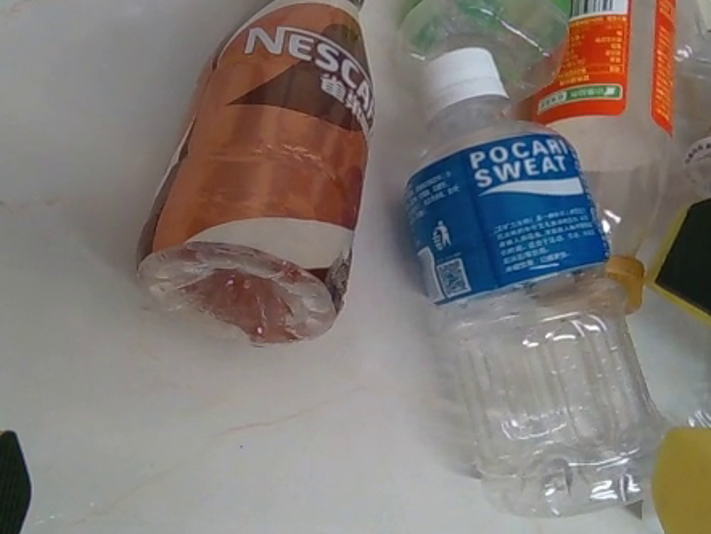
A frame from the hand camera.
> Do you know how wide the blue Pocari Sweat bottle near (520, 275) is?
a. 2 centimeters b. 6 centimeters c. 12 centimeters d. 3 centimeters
b. 6 centimeters
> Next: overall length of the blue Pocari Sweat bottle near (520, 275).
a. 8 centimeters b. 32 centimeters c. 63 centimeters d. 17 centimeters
d. 17 centimeters
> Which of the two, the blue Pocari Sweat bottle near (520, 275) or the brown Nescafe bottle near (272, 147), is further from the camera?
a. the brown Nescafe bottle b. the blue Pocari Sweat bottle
b. the blue Pocari Sweat bottle
